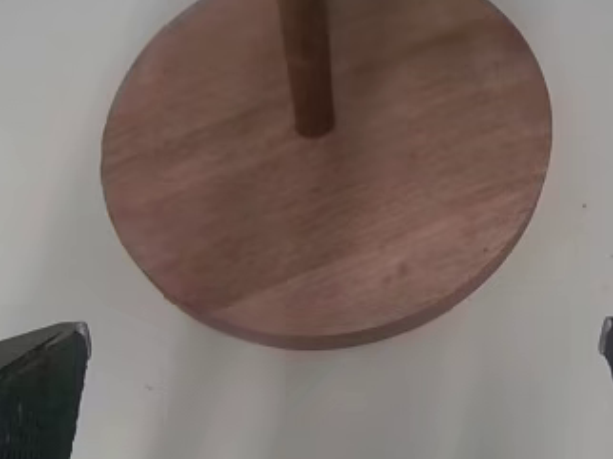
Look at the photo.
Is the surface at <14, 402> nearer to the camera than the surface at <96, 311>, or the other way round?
surface at <14, 402>
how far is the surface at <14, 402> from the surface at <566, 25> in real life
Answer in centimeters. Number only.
21.7
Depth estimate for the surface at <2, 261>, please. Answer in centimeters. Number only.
23.8
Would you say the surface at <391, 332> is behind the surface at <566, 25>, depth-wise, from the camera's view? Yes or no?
No.
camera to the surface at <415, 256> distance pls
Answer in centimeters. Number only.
20.5
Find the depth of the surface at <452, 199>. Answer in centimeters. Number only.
21.2
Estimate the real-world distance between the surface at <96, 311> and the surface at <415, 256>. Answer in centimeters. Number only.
9.6
